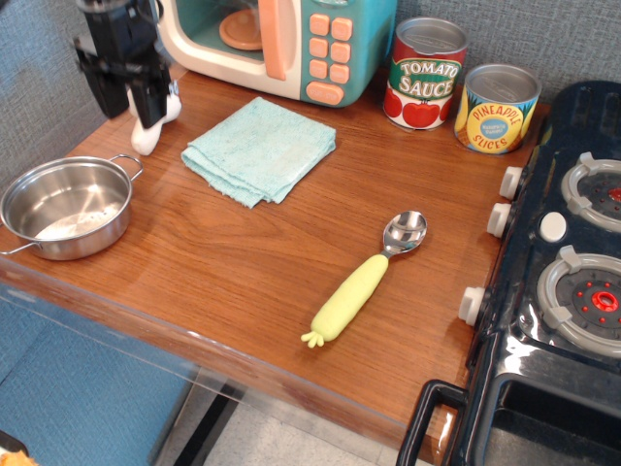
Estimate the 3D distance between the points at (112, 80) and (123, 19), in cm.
6.2
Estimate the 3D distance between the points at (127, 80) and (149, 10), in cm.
5.9
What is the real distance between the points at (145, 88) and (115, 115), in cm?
7.2
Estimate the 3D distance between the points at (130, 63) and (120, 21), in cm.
3.2
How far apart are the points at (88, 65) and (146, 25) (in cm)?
6.3
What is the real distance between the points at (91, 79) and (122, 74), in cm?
2.9
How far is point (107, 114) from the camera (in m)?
0.523
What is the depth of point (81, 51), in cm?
50.1
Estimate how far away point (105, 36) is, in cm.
45.9
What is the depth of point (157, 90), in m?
0.481
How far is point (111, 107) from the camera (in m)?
0.522
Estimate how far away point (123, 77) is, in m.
0.491
